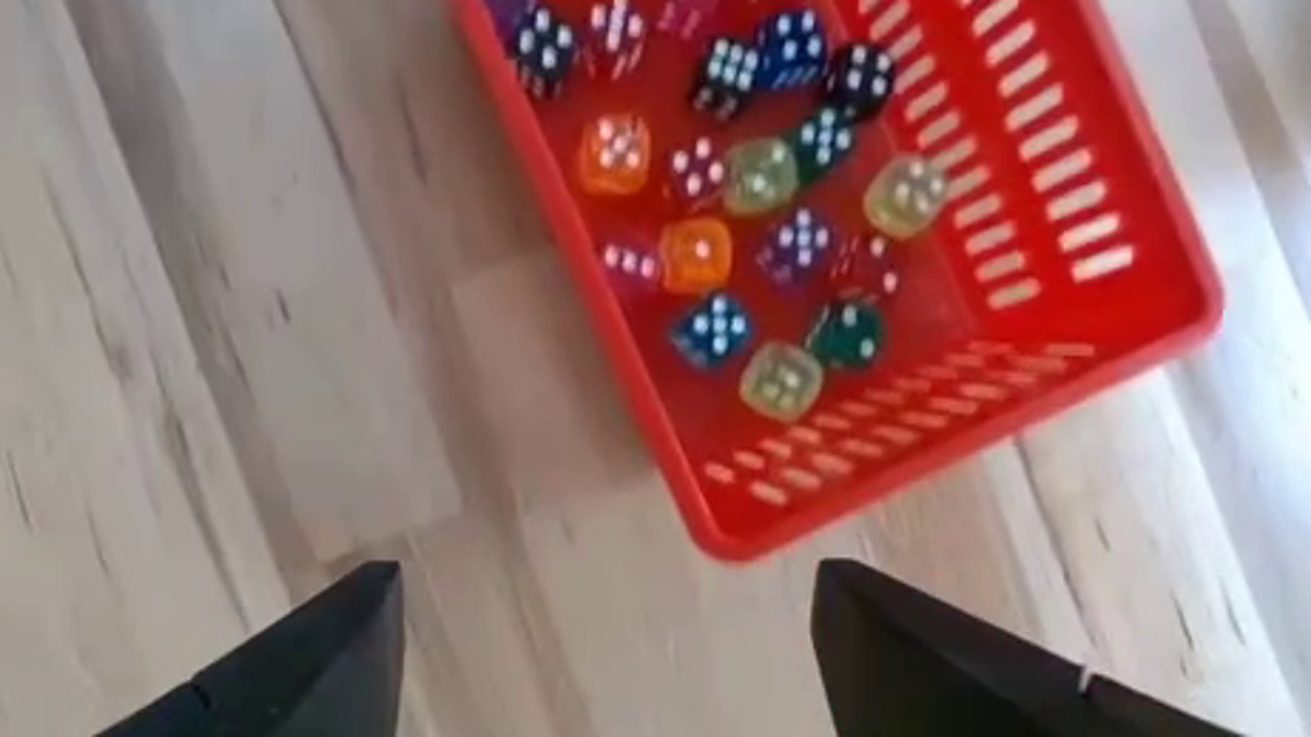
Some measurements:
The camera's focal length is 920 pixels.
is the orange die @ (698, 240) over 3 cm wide No
